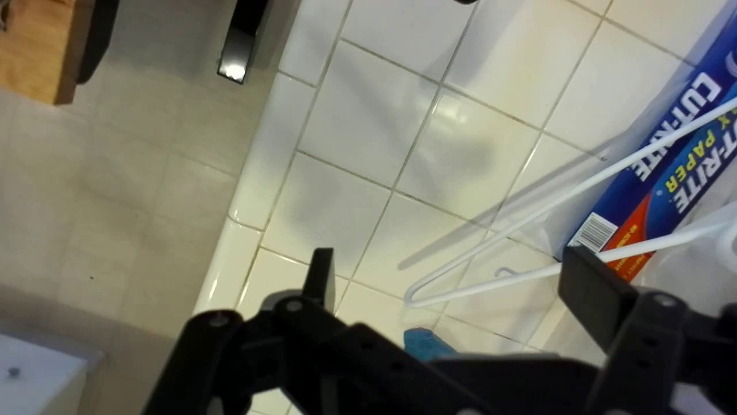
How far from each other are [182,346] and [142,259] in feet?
4.874

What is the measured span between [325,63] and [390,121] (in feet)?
0.264

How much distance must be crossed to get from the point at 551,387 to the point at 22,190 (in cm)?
163.8

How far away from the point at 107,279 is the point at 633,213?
153.3 cm

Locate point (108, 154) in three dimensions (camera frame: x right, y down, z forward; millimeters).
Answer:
(-795, -171, 1277)

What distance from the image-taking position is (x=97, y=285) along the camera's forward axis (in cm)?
141.5

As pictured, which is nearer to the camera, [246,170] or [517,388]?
[517,388]

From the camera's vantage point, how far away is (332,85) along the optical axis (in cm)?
39.4

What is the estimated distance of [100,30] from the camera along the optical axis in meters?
0.455

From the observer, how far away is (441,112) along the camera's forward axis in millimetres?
405

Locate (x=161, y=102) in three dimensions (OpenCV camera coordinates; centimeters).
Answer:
(-61.3, -31.7, 123.3)

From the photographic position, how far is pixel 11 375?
1241 millimetres

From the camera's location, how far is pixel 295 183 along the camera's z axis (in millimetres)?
424

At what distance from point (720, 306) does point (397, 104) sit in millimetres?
427

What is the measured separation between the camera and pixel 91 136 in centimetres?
125.7

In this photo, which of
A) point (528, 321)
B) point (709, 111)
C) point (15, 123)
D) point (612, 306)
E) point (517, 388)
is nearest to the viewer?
point (517, 388)

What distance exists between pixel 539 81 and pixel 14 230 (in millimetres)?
1595

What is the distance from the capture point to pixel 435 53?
38.8 centimetres

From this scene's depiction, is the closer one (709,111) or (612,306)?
(612,306)

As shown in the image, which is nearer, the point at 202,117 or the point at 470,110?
the point at 470,110

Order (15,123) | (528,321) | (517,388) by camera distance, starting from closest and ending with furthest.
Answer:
1. (517,388)
2. (528,321)
3. (15,123)

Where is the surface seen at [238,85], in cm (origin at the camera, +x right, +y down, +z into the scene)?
(-39.0, -36.5, 123.2)

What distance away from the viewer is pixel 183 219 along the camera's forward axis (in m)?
1.361
